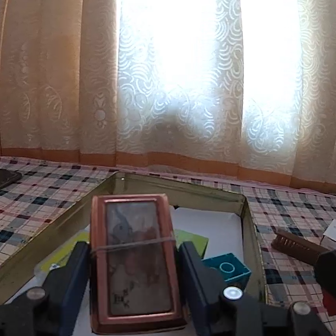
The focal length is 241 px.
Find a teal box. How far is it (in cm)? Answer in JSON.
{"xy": [226, 267], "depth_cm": 18.6}
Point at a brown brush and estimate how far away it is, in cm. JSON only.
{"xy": [294, 244], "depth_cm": 25.6}
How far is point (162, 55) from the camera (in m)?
0.43
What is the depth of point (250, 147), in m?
0.47
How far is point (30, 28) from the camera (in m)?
0.41
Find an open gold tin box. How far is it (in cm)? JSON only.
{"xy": [251, 232], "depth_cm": 24.6}
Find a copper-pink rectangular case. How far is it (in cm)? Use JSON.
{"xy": [135, 264], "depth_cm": 10.7}
